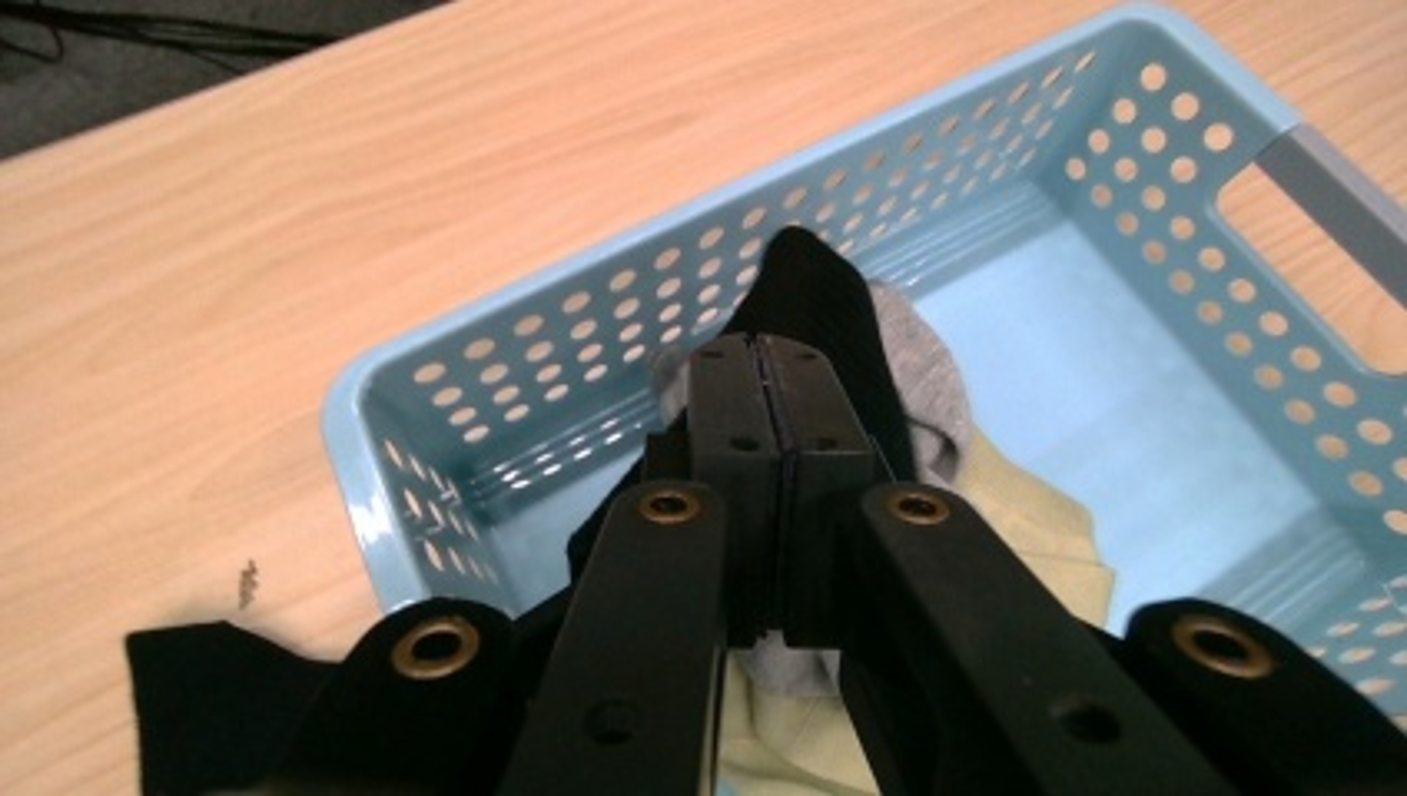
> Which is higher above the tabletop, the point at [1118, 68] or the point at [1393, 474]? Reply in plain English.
The point at [1118, 68] is higher.
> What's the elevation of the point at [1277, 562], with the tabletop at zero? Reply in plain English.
It's 0.0 inches up.
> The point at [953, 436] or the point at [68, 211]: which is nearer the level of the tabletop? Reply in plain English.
The point at [68, 211] is lower.
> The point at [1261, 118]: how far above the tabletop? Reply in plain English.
Its height is 3.3 inches.
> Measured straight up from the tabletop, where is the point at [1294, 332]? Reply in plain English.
Its height is 1.7 inches.
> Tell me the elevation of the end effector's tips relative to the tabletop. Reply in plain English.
The drop is 6.0 inches.
